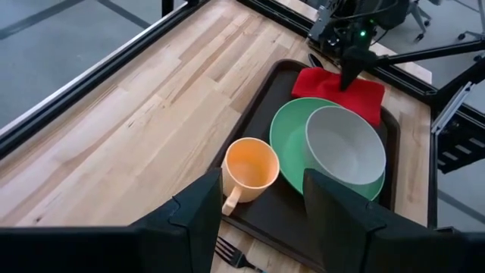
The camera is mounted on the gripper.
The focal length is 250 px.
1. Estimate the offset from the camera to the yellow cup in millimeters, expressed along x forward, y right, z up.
[423, 14, -41]
